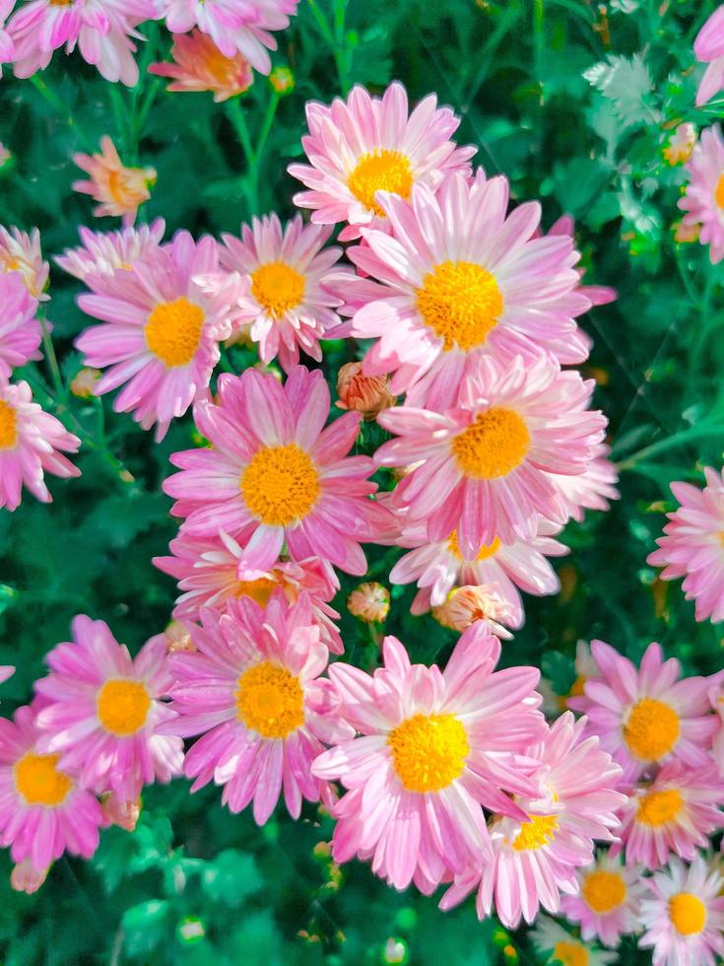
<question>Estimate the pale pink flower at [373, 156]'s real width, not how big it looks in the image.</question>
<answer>0.040m or so.</answer>
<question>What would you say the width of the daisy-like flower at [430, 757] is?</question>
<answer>0.055m</answer>
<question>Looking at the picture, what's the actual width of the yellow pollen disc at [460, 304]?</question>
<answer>The yellow pollen disc at [460, 304]: about 0.018m.</answer>
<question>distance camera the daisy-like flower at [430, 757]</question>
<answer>Its depth is about 0.263m.</answer>
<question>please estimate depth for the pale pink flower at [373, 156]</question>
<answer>About 0.276m from the camera.</answer>
